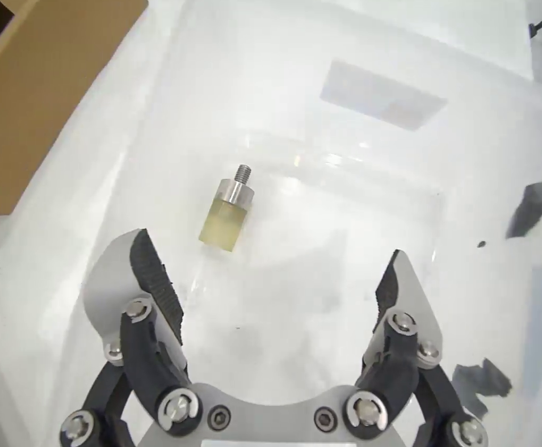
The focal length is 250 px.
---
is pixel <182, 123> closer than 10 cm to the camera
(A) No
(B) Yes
A
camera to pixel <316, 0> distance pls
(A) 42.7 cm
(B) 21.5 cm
B
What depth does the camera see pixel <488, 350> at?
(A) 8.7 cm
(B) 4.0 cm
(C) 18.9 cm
C
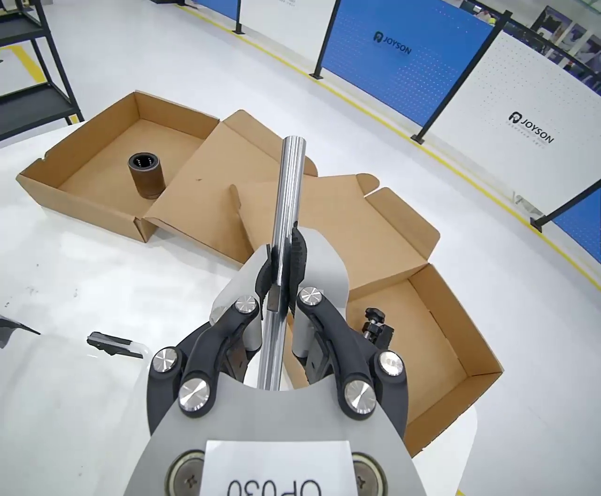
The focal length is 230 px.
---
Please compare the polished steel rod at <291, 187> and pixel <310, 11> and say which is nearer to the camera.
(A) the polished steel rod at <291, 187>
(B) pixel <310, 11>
A
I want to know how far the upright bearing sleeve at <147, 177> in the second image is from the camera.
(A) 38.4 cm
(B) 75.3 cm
A
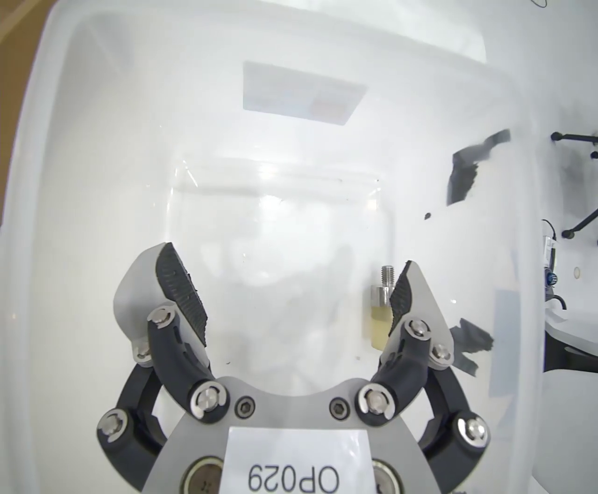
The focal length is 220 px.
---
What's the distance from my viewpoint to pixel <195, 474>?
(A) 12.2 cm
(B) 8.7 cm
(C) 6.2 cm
C
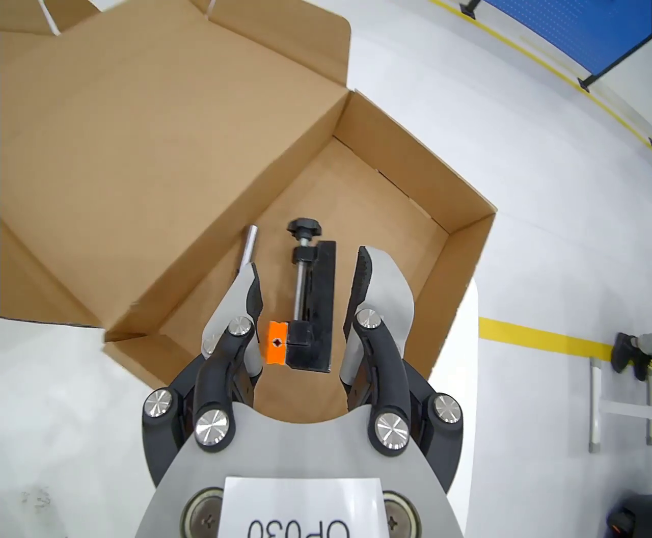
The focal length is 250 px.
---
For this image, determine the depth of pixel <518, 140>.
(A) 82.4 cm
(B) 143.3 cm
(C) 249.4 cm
B
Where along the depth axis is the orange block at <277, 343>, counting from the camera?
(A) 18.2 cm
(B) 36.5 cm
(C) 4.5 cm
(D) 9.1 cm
A
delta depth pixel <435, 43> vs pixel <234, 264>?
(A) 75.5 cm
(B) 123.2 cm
B
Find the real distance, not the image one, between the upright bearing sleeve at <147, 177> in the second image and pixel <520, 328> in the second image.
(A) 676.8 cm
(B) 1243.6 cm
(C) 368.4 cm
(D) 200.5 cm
D
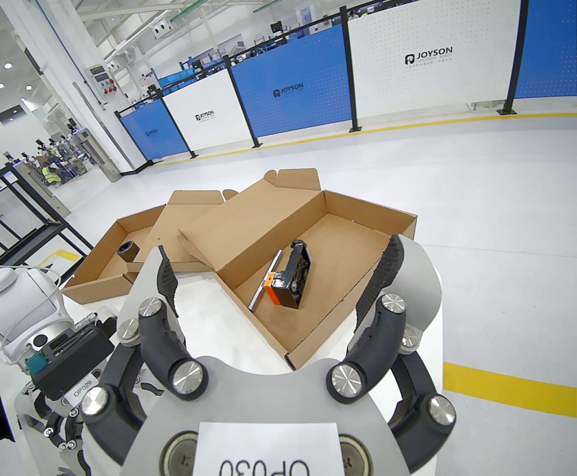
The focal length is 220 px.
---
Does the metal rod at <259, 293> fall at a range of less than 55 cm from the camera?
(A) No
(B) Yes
B
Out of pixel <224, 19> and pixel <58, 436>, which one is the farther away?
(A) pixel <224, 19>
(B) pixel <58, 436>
A
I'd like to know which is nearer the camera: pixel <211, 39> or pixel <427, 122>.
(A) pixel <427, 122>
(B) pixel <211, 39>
A
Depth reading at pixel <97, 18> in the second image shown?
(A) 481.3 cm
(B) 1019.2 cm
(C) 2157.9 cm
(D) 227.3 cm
D
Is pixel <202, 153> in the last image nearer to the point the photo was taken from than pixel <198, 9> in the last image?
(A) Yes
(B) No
A
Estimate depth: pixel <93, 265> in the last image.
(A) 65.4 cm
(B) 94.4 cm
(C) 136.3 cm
A
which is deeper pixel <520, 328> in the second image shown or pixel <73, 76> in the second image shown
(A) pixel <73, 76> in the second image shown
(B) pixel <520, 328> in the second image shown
A
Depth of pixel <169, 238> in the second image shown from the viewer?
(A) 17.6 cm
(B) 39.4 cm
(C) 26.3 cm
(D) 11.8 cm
B
